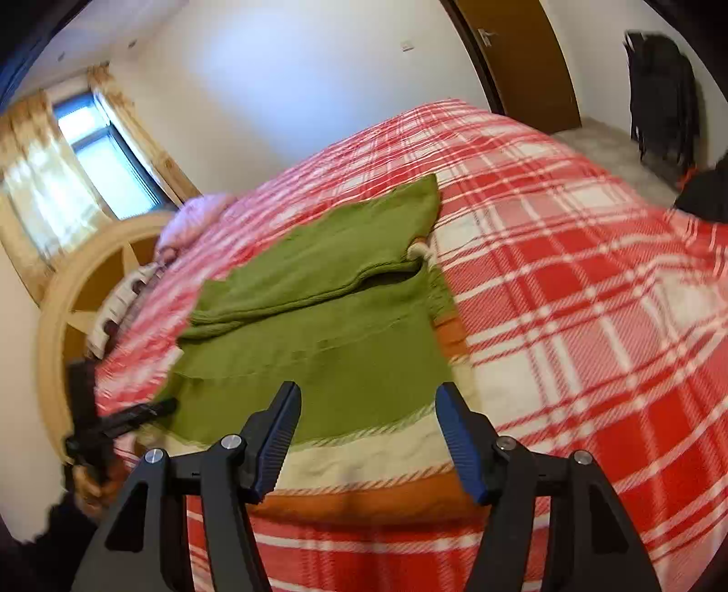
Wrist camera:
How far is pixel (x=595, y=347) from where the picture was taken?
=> around 12.4 cm
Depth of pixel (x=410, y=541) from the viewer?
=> around 11.2 cm
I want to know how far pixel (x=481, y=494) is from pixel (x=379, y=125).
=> around 131.5 cm
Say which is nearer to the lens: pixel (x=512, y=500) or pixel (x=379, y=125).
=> pixel (x=512, y=500)
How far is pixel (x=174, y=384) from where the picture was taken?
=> around 30.8 cm
